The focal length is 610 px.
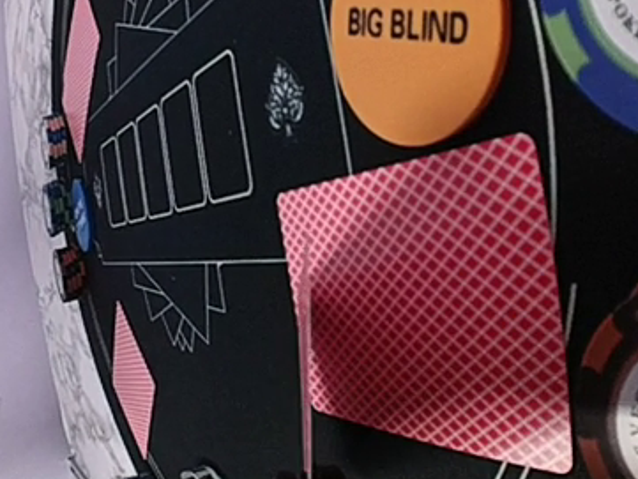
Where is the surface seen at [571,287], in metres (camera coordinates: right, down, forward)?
(0.043, 0.009, 0.097)

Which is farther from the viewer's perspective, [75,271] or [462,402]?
[75,271]

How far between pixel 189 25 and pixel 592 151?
0.522ft

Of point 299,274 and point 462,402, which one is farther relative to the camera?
point 299,274

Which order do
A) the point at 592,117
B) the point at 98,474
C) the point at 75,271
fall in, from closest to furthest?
the point at 592,117 < the point at 75,271 < the point at 98,474

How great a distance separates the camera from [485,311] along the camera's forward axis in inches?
4.50

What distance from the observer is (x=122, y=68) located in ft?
0.90

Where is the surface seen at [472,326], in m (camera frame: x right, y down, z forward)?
(0.030, 0.017, 0.118)

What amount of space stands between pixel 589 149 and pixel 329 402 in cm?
10.5

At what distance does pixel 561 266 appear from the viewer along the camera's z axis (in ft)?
0.32

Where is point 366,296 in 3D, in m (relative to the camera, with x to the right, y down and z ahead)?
(0.011, 0.013, 0.145)

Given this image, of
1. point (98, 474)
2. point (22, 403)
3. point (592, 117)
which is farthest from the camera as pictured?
point (22, 403)

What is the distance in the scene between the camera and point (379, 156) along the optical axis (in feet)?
0.44

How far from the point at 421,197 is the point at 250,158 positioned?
0.07 meters

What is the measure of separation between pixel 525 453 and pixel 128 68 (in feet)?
0.78

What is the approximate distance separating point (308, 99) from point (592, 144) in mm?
81

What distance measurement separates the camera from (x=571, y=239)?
0.313 ft

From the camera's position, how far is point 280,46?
0.16m

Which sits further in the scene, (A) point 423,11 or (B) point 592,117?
(A) point 423,11

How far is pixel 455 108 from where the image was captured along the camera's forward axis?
108mm

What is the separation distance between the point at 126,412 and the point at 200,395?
0.493 feet

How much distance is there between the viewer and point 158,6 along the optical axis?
227 millimetres

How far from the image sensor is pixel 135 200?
0.28 metres
